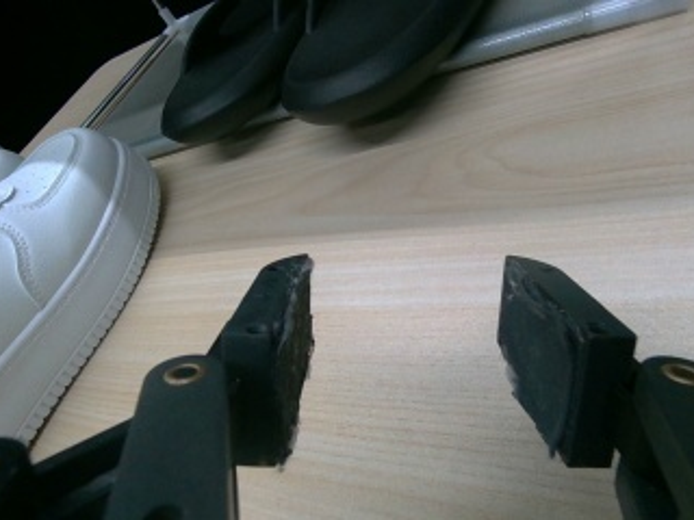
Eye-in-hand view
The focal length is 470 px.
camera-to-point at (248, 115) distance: 25.9 cm.
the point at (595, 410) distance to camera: 7.0 cm.
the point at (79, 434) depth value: 20.3 cm.
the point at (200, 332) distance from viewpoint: 20.4 cm.
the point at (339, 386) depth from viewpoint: 15.2 cm.
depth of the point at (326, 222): 20.6 cm.
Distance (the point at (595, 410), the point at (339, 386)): 9.3 cm.
